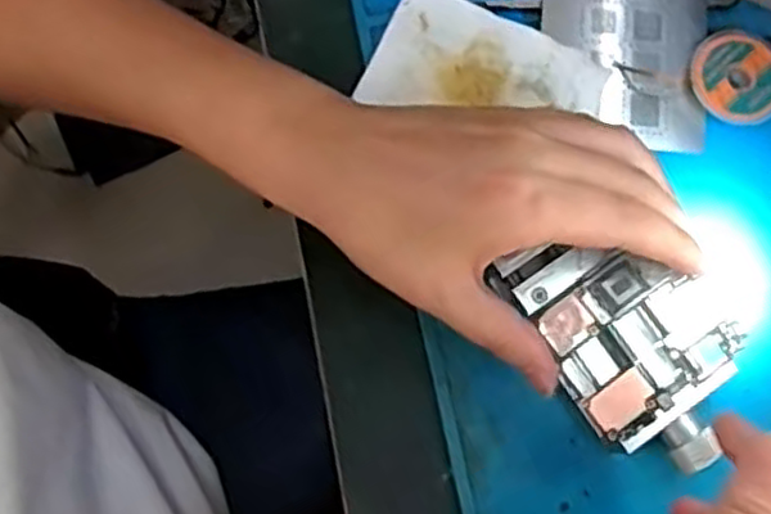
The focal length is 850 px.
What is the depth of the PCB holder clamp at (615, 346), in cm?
33.7
